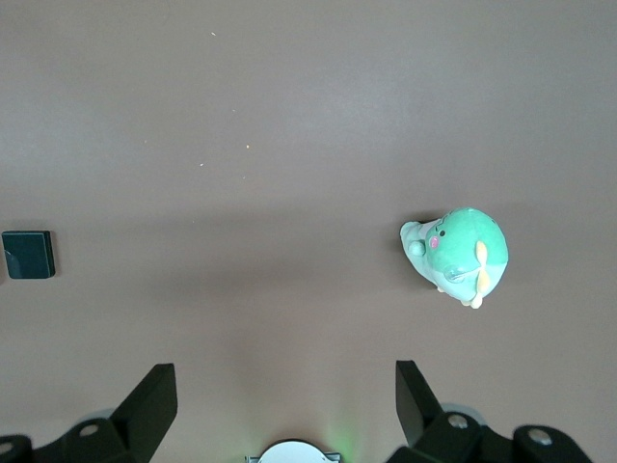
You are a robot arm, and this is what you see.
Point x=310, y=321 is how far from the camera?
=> Point x=310, y=321 has a depth from the camera of 67.5 cm.
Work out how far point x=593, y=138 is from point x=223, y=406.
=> Measured point to point, point x=593, y=138 and point x=223, y=406 are 80.4 cm apart.
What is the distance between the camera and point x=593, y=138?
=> Point x=593, y=138 lies at roughly 59.9 cm from the camera.
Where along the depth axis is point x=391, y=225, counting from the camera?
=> As far as I can tell, point x=391, y=225 is 63.5 cm from the camera.
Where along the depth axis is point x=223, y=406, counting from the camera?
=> From where the picture was taken, point x=223, y=406 is about 71.5 cm away.
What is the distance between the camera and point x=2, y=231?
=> The range from the camera to point x=2, y=231 is 64.4 cm.
